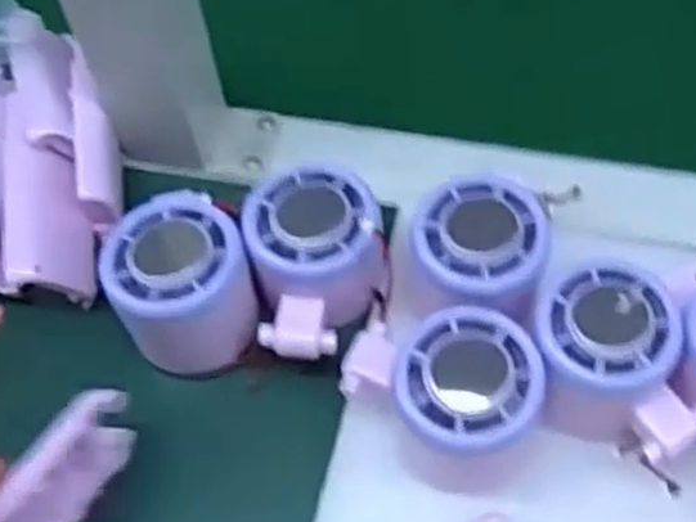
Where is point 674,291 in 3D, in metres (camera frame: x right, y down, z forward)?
(0.126, 0.012, 0.368)

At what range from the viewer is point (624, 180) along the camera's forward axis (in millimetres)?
460

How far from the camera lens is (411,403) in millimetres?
354

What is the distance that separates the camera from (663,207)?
1.467 feet

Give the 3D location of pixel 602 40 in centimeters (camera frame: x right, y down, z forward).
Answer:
(17.0, -14.7, 63.3)

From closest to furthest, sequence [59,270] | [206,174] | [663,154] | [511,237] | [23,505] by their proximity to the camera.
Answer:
[23,505]
[511,237]
[59,270]
[206,174]
[663,154]

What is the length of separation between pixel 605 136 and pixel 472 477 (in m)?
0.322

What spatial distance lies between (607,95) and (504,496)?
1.113 feet

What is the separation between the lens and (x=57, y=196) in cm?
44.5

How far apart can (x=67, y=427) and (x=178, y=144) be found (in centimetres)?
14.6

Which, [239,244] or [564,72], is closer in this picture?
[239,244]

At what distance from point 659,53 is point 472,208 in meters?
0.302

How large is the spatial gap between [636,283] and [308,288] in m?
0.136

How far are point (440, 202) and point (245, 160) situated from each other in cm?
12.9

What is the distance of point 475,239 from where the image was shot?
1.255 ft

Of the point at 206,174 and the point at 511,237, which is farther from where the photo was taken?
the point at 206,174

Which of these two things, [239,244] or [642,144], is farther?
[642,144]

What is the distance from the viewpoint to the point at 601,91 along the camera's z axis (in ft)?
2.072

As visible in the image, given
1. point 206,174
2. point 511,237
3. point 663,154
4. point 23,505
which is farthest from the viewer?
point 663,154

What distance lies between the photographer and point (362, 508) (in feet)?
1.255

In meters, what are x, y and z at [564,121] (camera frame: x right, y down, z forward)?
(0.144, -0.093, 0.636)

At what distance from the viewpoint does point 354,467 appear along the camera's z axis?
390 millimetres

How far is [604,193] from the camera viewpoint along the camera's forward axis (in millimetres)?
451
